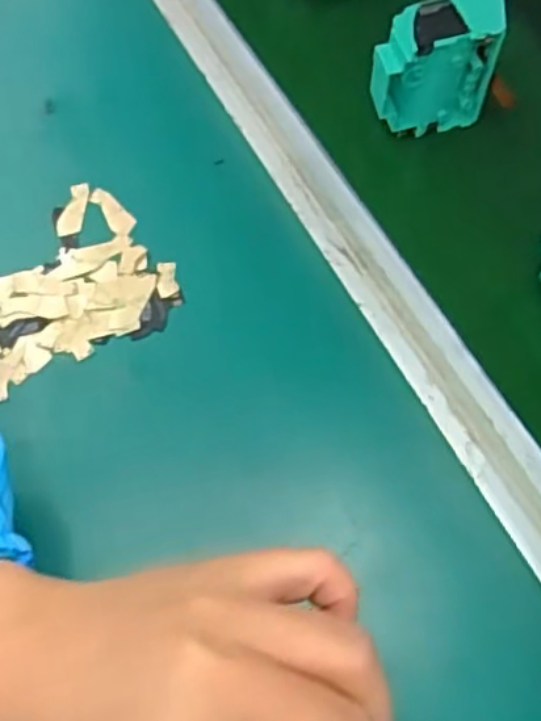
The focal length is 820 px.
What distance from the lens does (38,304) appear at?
43.4 cm

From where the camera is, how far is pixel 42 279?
44.3 cm

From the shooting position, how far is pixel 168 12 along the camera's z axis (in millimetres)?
537

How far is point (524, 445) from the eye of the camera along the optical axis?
15.87 inches

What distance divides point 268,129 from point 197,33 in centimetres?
9.8

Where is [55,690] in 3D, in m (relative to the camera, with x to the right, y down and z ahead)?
(-0.062, 0.094, 0.242)

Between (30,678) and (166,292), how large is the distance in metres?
0.23

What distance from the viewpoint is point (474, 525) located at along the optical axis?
0.39 m

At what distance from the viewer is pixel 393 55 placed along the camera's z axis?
43.6cm

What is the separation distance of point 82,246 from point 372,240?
0.16 m

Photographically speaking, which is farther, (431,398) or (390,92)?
(390,92)

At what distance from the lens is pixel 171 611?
24.5cm

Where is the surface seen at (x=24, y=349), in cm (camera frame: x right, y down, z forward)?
(-12.9, -0.6, 42.4)

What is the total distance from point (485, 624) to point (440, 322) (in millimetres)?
146

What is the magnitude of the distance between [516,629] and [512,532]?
4.1cm

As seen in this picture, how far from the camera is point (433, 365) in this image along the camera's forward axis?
42.1 centimetres

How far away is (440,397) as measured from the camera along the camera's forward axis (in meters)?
0.41

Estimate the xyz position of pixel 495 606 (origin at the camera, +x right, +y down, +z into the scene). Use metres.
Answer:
(0.099, 0.107, 0.382)
